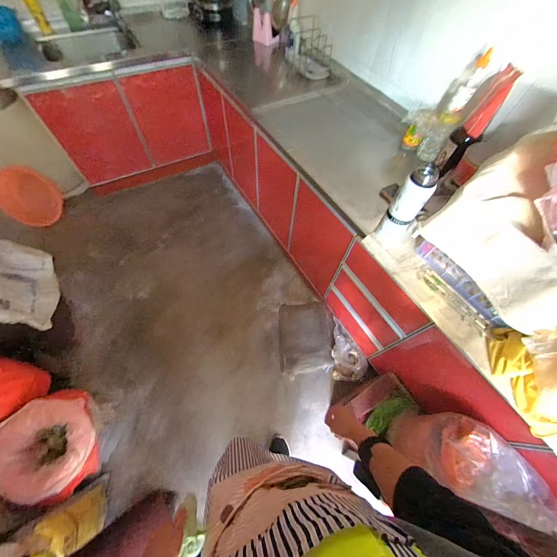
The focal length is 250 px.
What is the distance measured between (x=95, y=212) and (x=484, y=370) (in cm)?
211.6

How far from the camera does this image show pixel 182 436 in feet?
3.67

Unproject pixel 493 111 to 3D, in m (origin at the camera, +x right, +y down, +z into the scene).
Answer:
(0.611, -0.475, 0.701)

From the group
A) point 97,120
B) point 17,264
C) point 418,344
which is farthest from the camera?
point 97,120

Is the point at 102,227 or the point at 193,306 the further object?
the point at 102,227

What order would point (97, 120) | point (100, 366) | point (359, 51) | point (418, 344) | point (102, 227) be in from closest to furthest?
point (418, 344) < point (359, 51) < point (100, 366) < point (97, 120) < point (102, 227)

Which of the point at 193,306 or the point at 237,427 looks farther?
the point at 193,306

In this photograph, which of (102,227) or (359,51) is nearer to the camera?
(359,51)

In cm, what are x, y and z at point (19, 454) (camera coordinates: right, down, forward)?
(-86.4, 58.8, 82.3)

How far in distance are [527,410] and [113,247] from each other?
2.00 meters

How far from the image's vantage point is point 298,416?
46.34 inches

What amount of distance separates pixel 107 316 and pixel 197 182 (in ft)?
3.61

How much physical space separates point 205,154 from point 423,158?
4.753 ft

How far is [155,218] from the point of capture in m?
1.81

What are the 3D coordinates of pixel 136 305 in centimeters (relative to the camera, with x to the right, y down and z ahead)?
(-80.7, 15.5, 139.9)

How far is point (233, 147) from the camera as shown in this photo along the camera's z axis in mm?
1547

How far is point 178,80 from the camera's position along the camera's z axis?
1441mm

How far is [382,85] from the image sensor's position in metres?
1.11

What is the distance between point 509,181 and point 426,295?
1.025 feet

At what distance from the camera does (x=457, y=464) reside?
65.2cm

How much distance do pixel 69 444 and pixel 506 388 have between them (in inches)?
51.41

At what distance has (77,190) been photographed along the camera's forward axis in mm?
1576

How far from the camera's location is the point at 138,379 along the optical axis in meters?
1.26
